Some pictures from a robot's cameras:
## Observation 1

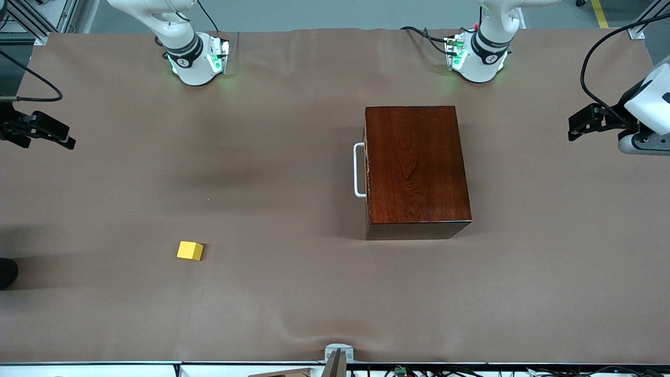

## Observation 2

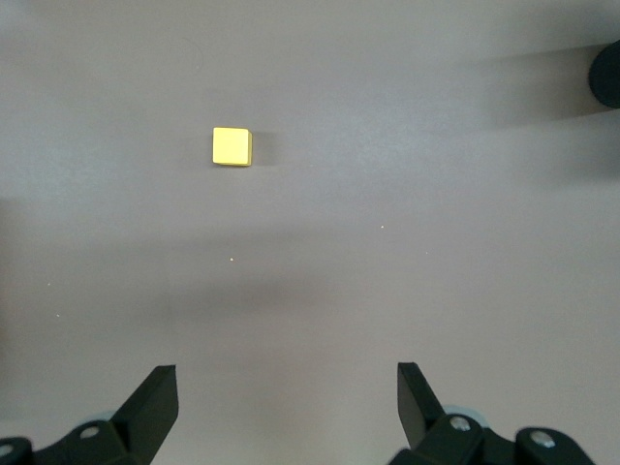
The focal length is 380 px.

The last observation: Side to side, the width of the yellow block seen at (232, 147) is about 6 centimetres.
